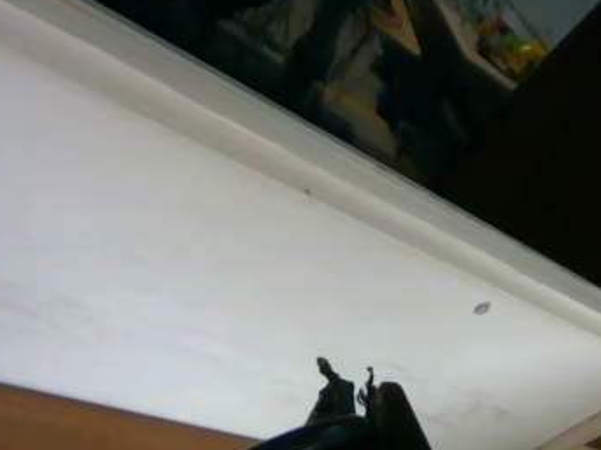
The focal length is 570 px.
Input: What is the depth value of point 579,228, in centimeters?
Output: about 59.2 centimeters
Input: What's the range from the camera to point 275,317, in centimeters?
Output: about 55.9 centimeters
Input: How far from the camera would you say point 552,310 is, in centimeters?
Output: about 58.4 centimeters
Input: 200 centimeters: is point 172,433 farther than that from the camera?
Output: nope
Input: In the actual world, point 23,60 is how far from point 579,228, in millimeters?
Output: about 535 millimeters
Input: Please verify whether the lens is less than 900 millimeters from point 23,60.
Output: yep
